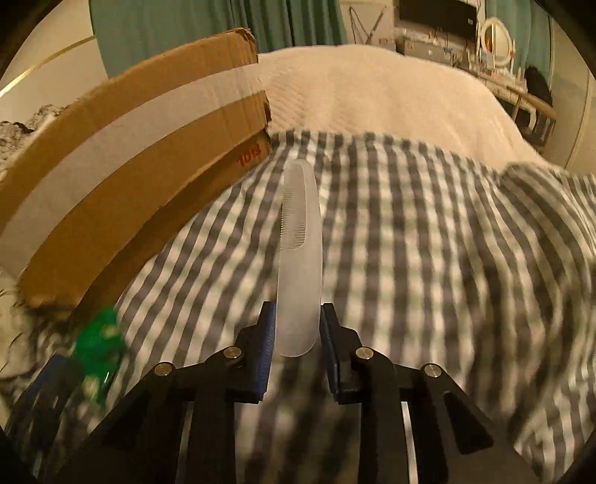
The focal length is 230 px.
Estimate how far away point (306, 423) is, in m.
0.094
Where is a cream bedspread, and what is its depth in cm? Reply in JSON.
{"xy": [373, 93], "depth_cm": 26.5}
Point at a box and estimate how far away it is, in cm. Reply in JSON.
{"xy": [123, 156], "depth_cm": 10.1}
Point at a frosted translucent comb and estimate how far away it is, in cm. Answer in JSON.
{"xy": [300, 223], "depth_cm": 15.0}
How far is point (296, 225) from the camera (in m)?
0.150
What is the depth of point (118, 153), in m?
0.098
